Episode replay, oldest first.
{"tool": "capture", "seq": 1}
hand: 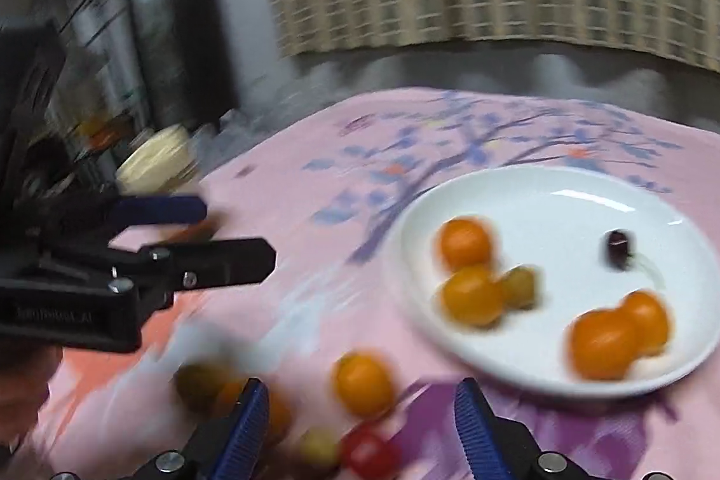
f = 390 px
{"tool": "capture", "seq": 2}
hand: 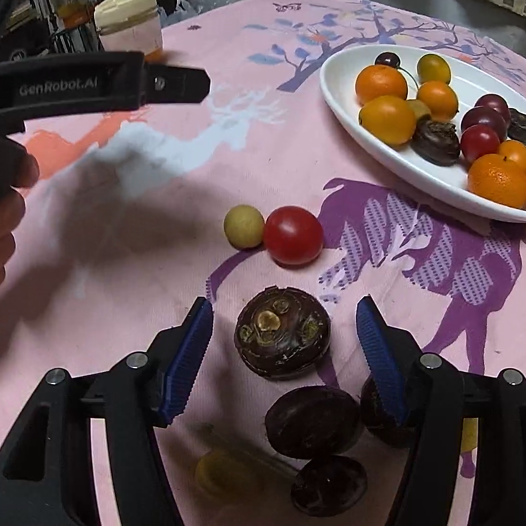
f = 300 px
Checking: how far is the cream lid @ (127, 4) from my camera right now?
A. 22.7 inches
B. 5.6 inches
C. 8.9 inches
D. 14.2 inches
C

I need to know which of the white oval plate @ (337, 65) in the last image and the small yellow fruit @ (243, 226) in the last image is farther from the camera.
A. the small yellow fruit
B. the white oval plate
B

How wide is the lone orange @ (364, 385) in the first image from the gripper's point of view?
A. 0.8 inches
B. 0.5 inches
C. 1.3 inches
C

